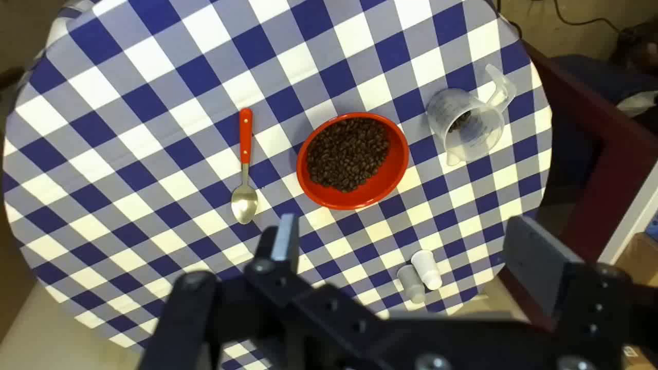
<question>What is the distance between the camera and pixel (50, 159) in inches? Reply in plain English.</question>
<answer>Estimated at 20.5 inches.</answer>
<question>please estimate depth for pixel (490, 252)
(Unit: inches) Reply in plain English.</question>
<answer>It's 30.5 inches away.</answer>
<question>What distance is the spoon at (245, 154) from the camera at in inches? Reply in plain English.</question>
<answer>Roughly 21.8 inches.</answer>
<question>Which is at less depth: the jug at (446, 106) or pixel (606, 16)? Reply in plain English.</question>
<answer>Should be the jug at (446, 106).</answer>
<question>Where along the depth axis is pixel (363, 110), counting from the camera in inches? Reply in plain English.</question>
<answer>21.6 inches.</answer>
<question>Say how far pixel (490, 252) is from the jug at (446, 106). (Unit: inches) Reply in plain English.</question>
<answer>Somewhere around 15.5 inches.</answer>
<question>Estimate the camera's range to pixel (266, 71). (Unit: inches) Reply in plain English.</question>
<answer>Somewhere near 19.5 inches.</answer>
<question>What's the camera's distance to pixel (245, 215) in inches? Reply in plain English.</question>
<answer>Around 24.4 inches.</answer>
